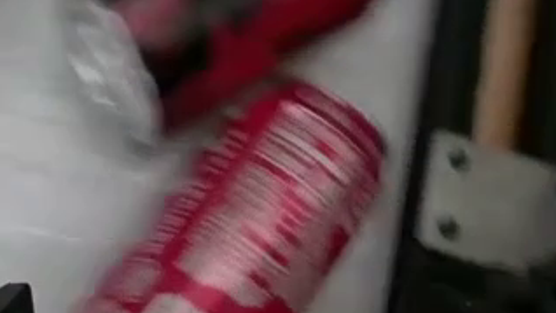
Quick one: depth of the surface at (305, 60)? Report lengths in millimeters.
275 mm
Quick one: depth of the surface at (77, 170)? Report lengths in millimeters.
227 mm
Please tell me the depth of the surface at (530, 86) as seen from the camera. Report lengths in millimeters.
303 mm
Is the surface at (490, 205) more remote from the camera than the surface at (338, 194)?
yes
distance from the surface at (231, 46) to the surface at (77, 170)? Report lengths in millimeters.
83 mm
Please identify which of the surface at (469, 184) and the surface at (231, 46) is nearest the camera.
the surface at (231, 46)
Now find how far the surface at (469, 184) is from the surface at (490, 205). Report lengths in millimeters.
13 mm
